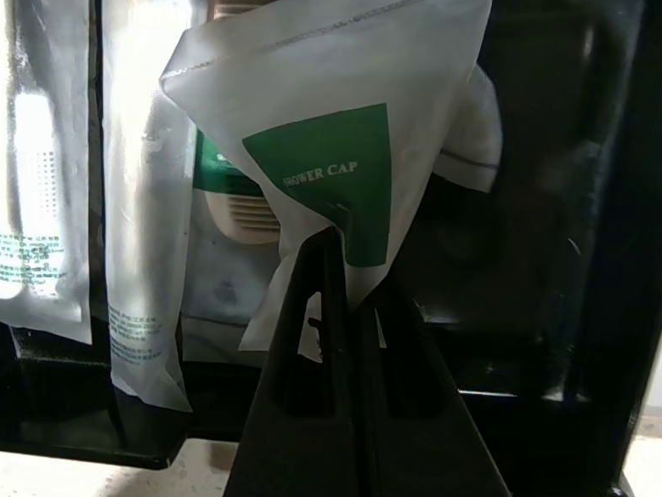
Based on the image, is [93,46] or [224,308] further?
[224,308]

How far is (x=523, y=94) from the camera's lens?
0.487 feet

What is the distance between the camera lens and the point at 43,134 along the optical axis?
6.11 inches

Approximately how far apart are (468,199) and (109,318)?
11.3 centimetres

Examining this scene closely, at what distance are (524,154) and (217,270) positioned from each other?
95mm

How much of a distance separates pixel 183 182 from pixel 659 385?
0.559 feet

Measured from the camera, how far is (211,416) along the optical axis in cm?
17.1

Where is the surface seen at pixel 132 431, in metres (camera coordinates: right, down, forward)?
(-0.061, 0.056, 0.165)

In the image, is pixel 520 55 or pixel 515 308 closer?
pixel 520 55

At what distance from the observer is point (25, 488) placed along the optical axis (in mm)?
234

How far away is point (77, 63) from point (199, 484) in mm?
167

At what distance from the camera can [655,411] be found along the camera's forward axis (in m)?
0.195

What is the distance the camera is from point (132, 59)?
5.46 inches

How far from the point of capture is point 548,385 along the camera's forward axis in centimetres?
17.5

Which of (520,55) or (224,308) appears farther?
(224,308)

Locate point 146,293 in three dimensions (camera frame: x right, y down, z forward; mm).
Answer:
(-53, 13, 156)

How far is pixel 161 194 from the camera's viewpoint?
152 millimetres

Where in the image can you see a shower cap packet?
(338, 132)
